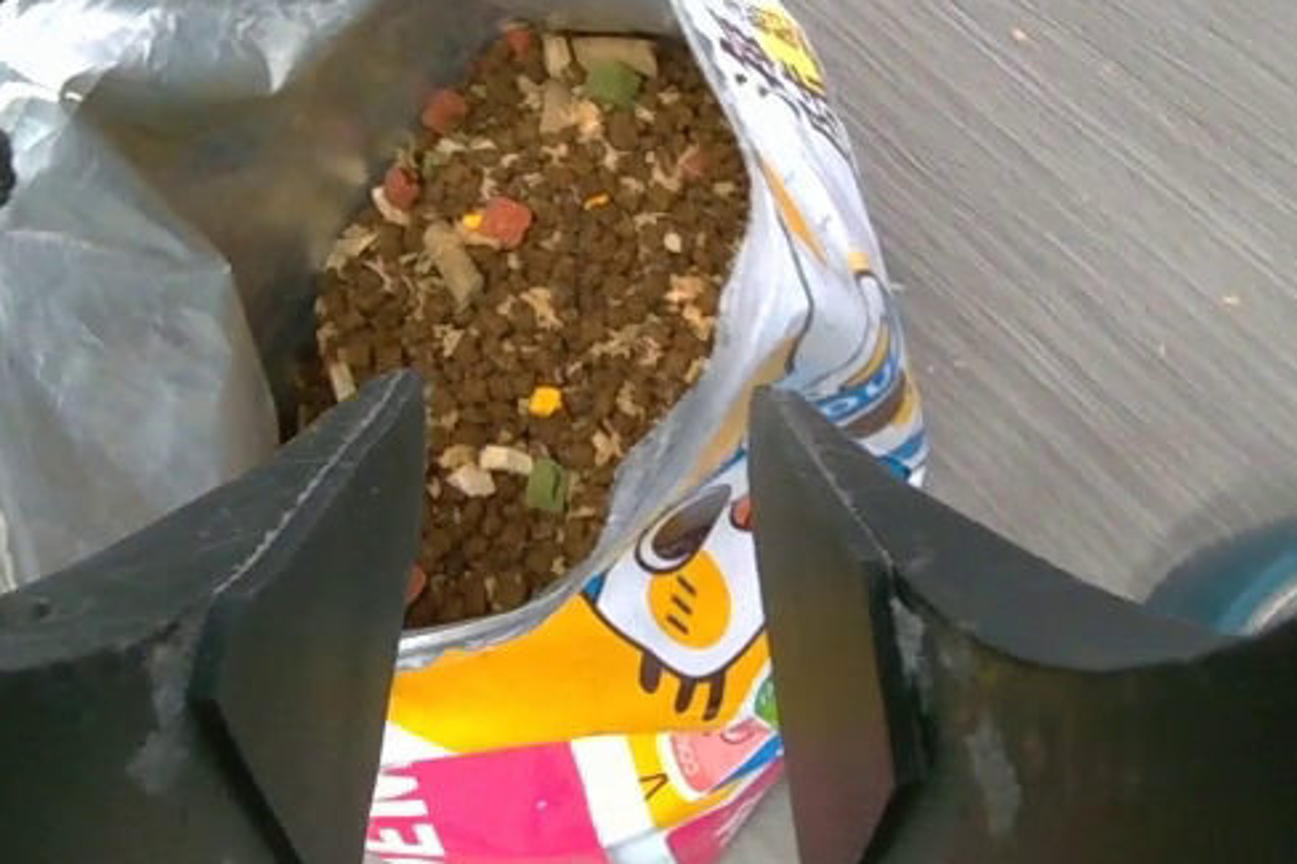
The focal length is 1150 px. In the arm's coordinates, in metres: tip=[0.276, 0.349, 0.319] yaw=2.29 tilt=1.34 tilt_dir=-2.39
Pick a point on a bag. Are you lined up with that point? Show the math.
Bag: at (205, 67)
Spot straight below the gripper: (657, 588)
Offset right in the picture ≈ -0.092 m
Offset up in the picture ≈ 0.102 m
Picture right, in the arm's axes = (cos(yaw), sin(yaw)) = (cos(2.29), sin(2.29)) = (-0.659, 0.752)
Picture up, in the arm's axes = (-sin(yaw), cos(yaw)) = (-0.752, -0.659)
Move = offset right · picture right + offset up · picture up = -0.092 · (-0.659, 0.752) + 0.102 · (-0.752, -0.659) = (-0.016, -0.136) m
Goal = tip + move = (0.276, 0.349) + (-0.016, -0.136) = (0.260, 0.213) m
Distance to move = √((-0.016)² + (-0.136)²) = 0.137 m
Lined up (within 0.02 m)? 0.137 ≥ 0.02, so no
